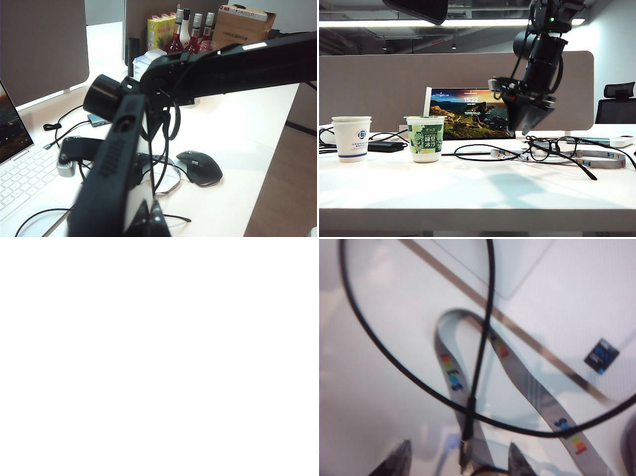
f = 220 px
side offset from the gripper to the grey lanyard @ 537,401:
right by 5 centimeters
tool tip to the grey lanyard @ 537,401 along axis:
5 centimeters
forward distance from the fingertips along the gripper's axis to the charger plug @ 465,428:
4 centimeters
